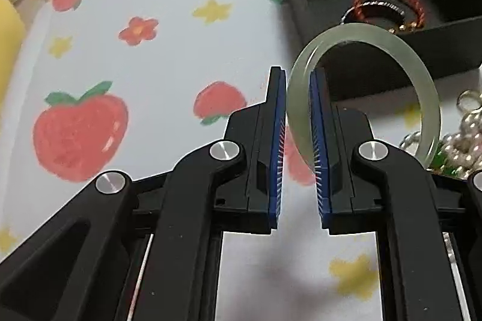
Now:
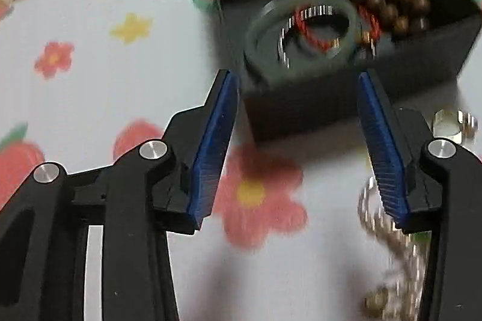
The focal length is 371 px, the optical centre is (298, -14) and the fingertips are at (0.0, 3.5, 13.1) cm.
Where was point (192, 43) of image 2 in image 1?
[265, 27]
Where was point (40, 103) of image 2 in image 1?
[124, 65]
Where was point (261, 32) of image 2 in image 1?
[330, 21]
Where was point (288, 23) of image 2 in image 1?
[349, 14]
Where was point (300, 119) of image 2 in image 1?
[360, 85]
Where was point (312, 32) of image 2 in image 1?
[371, 21]
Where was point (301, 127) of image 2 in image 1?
[366, 92]
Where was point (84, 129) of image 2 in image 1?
[167, 87]
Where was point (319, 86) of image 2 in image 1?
[379, 54]
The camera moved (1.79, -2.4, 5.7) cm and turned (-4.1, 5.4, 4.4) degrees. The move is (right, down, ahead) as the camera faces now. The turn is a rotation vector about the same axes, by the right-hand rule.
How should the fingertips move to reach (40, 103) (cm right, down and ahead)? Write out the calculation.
Same point in image 1: (124, 65)
Lens distortion: too large to triangulate
Depth ~ 19.4 cm
Right of the camera ~ -17.2 cm
Down from the camera ~ 7.8 cm
From the fingertips = (right, down, depth) - fingertips = (-17.2, 7.8, 19.4) - (0.0, 3.5, 13.1) = (-17.2, 4.3, 6.3) cm
Would the fingertips close on that exact spot? no
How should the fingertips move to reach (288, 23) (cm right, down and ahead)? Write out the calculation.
Same point in image 1: (349, 14)
Lens distortion: small
Without the rotation = (349, 14) rotated by (4.1, -5.4, -4.4) degrees = (315, -15)
Parallax in y = -15 - 23 = -38 px
Pixels from centre = -15 - (-14) = -1 px
Depth = (focal length * move down - pixels from centre * move ahead) / parallax = (371 * (-2.4) - (-1) * 5.7) / (-38) = (-890.4 - (-5.7)) / (-38) = -884.7 / (-38) = 23.3 cm
Right of the camera = (x - centre x) * depth / focal length = (288 - 298) * 23.3 / 371 = -0.6 cm
Down from the camera = (y - centre y) * depth / focal length = (23 - (-14)) * 23.3 / 371 = 2.3 cm
From the fingertips = (right, down, depth) - fingertips = (-0.6, 2.3, 23.3) - (0.0, 3.5, 13.1) = (-0.6, -1.2, 10.2) cm
Would the fingertips close on that exact spot? no
